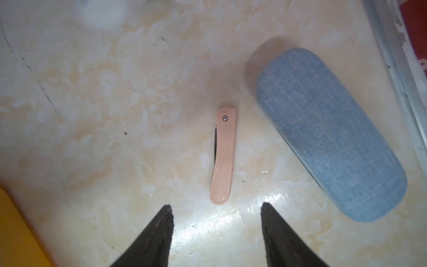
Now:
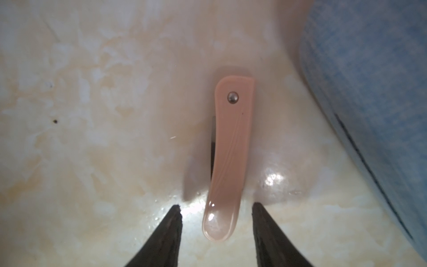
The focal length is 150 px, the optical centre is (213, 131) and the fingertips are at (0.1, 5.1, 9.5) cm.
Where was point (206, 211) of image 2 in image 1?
[212, 185]
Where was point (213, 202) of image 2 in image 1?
[216, 178]
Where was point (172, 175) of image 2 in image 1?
[191, 164]
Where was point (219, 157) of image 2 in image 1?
[218, 151]
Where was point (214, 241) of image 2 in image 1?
[217, 206]
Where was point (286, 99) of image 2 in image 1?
[254, 119]
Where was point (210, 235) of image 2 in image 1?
[214, 200]
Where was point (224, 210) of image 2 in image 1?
[223, 183]
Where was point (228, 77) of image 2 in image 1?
[222, 108]
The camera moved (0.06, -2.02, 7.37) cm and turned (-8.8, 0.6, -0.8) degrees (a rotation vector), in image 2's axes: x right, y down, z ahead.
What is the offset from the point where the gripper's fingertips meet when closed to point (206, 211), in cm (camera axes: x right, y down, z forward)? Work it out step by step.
Match in image 1: (212, 185)
Lens distortion: small
With the camera's turn undone = (212, 185) rotated by (8.8, -0.6, 0.8) degrees = (210, 160)
Disparity in y = 160 - 211 = -51 px
Pixels from centre = 160 - 131 = 29 px
Depth = (focal length * move down - pixels from centre * move ahead) / disparity = (150 * (-2.02) - 29 * 7.37) / (-51) = (-303 - 213.73) / (-51) = -516.73 / (-51) = 10.1 cm
Right of the camera: about -0.5 cm
Down from the camera: about 5.0 cm
From the fingertips = (right, down, depth) - fingertips = (-0.5, 5.0, 10.1) - (0.1, 5.1, 9.5) = (-0.6, -0.1, 0.6) cm
Is that point where the fingertips would close? maybe
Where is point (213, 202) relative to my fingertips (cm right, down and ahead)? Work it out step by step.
Match in image 1: (216, 178)
Lens distortion: small
With the camera's turn undone = (216, 178) rotated by (8.8, -0.6, 0.8) degrees = (214, 154)
Disparity in y = 154 - 202 = -48 px
Pixels from centre = 154 - 131 = 23 px
Depth = (focal length * move down - pixels from centre * move ahead) / disparity = (150 * (-2.02) - 23 * 7.37) / (-48) = (-303 - 169.51) / (-48) = -472.51 / (-48) = 9.8 cm
Right of the camera: about 0.0 cm
Down from the camera: about 4.3 cm
From the fingertips = (right, down, depth) - fingertips = (0.0, 4.3, 9.8) - (0.1, 5.1, 9.5) = (-0.1, -0.8, 0.3) cm
Is that point where the fingertips would close? maybe
